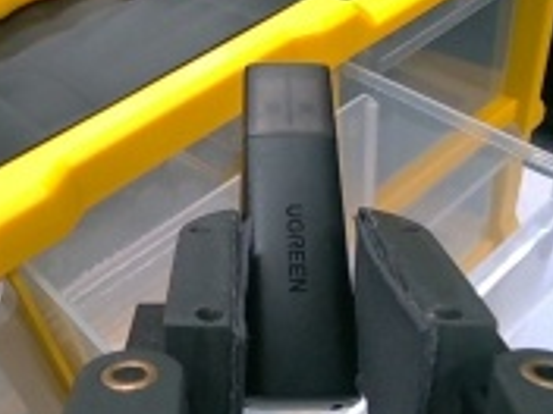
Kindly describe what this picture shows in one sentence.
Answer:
A dark, slim object marked UGREEN is positioned between two black gripper jaws, with transparent plastic compartments and a yellow frame behind it.
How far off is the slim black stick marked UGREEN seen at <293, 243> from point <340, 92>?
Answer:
approximately 0.139 m
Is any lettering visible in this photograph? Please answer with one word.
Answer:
Yes
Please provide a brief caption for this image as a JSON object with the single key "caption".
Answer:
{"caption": "A dark UGREEN stick held between gripper jaws above clear plastic bins with a yellow frame"}
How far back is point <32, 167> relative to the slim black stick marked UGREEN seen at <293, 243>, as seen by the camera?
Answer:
approximately 0.066 m
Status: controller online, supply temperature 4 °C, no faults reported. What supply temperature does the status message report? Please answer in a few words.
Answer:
4 °C
